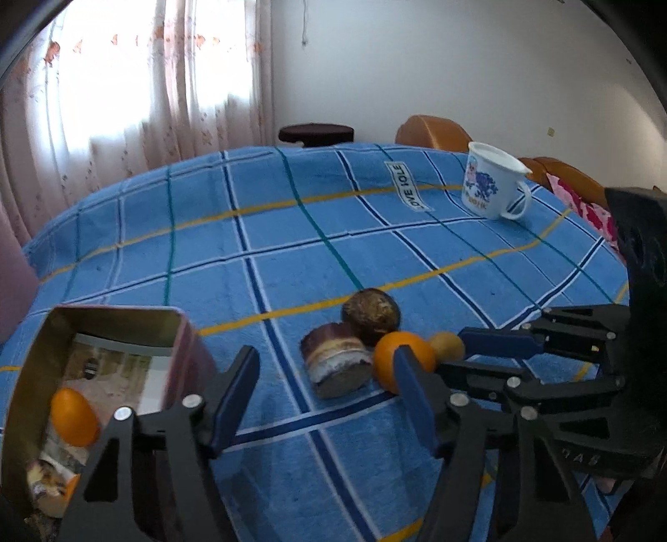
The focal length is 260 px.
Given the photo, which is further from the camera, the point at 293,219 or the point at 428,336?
the point at 293,219

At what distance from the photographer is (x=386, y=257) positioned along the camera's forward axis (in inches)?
9.04

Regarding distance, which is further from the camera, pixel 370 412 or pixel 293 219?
pixel 293 219

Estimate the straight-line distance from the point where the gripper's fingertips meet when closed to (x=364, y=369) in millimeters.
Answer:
22

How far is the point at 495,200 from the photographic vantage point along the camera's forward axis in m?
0.29

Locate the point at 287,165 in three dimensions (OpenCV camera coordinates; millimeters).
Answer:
(-49, -151, 295)

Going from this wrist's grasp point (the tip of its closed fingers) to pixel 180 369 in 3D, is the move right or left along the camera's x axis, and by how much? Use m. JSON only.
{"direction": "left", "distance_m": 0.068}

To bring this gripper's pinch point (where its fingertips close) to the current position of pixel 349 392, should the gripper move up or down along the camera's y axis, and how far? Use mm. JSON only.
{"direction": "down", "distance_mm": 27}

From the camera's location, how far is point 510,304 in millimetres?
186

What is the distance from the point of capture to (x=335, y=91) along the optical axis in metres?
1.83

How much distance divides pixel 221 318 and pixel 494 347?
7.38 inches

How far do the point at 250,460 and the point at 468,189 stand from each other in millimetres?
408

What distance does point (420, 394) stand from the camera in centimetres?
8.1

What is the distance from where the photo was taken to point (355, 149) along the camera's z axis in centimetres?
32.7

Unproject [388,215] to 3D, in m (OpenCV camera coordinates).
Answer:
(0.075, -0.084, 0.293)

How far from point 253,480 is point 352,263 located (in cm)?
18.2

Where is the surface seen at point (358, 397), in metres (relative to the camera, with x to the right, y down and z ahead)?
(0.019, 0.065, 0.135)

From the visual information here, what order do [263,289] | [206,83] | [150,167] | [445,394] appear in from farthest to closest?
[206,83] > [150,167] > [263,289] > [445,394]

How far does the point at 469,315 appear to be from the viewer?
7.04 inches

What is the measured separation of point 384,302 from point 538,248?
0.29m

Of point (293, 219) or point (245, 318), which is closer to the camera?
point (245, 318)

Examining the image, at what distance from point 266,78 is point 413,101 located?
4.314 feet

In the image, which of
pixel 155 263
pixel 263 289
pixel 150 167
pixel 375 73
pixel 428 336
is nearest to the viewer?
pixel 428 336

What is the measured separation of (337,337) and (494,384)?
87 millimetres

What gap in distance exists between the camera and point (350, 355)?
123mm

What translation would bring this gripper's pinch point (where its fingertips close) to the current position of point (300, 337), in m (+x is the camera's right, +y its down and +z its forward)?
(-0.017, -0.001, 0.033)

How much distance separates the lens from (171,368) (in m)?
0.09
